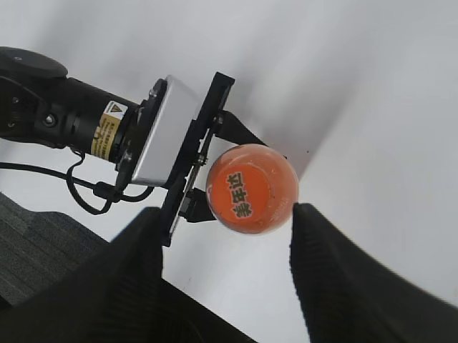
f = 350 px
Q1. Distance from the end of the fingers to the label at pixel (x=115, y=111), please. In cm, please. Roughly is fine.
A1. Roughly 21 cm

